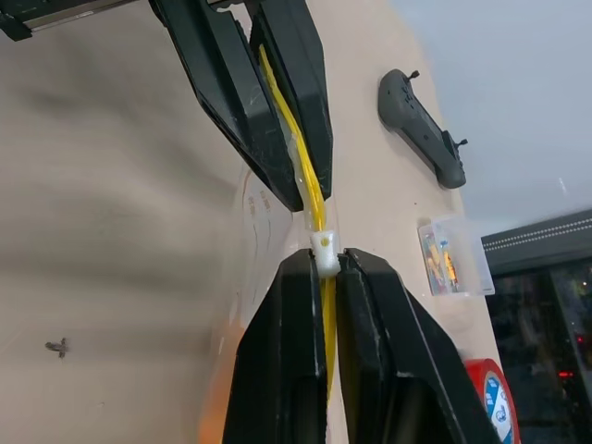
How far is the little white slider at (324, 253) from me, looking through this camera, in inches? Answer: ~3.4 in.
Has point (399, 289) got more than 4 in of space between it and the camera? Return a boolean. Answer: False
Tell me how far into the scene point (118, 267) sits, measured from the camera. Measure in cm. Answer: ~16.7 cm.
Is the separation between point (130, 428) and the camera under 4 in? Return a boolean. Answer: False
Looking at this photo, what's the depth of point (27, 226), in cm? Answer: ~14.5 cm.
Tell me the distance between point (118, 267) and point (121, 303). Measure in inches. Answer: ~0.7 in.
